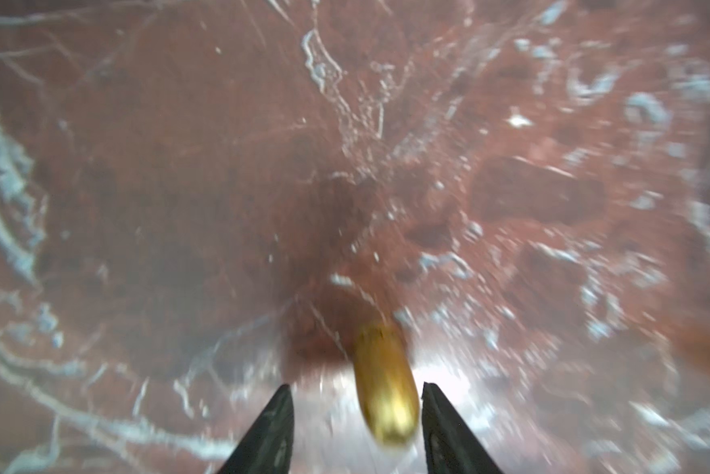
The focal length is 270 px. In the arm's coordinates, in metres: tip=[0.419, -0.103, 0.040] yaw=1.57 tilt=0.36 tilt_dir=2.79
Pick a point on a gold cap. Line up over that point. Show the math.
Gold cap: pixel (383, 385)
Where the gripper would land: (353, 374)
Offset right in the picture ~ 0.005 m
Offset up in the picture ~ 0.015 m, after correcting for the viewing angle (in raw pixels, the point is below the landing spot)
Picture right, in the arm's axes = (cos(yaw), sin(yaw)) = (cos(1.57), sin(1.57)) = (0.001, 1.000)
Picture up, in the arm's axes = (-sin(yaw), cos(yaw)) = (-1.000, 0.001)
Move = offset right * picture right + offset up * picture up = 0.005 * (0.001, 1.000) + 0.015 * (-1.000, 0.001) = (-0.015, 0.005) m
Goal = tip + move = (0.419, -0.103) + (-0.015, 0.005) = (0.404, -0.098) m
Length of the move = sqrt((-0.015)**2 + 0.005**2) = 0.016 m
Lined up already (within 0.02 m)? 0.016 < 0.02, so yes
